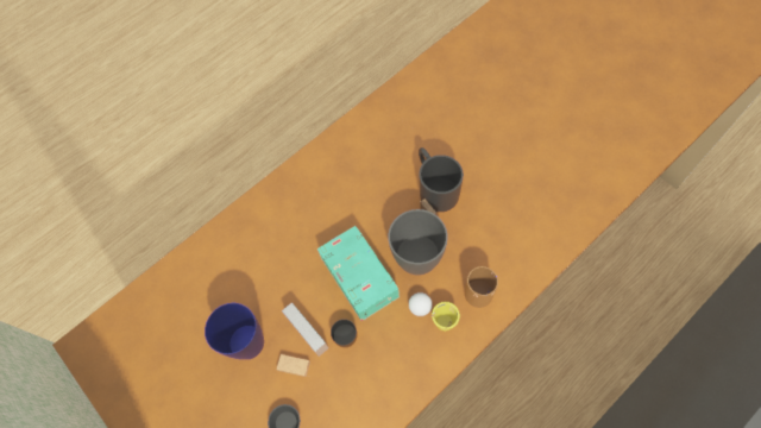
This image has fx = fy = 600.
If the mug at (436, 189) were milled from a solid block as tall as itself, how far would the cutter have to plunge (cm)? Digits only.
7.7

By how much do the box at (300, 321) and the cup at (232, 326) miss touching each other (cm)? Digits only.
4.4

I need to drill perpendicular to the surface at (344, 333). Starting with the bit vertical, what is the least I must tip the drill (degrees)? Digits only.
1

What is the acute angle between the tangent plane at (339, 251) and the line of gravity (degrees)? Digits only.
90

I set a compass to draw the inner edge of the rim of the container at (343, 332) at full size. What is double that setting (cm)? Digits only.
4.3

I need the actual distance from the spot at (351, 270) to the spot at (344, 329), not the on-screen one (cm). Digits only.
10.6

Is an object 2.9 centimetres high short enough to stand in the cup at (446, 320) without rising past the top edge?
Yes

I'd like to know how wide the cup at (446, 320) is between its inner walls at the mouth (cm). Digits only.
4.1

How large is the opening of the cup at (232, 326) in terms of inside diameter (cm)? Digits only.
8.1

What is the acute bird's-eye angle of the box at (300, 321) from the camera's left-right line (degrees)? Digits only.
49

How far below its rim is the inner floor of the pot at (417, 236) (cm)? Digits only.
8.7

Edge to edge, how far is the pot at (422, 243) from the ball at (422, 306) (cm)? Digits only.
3.5

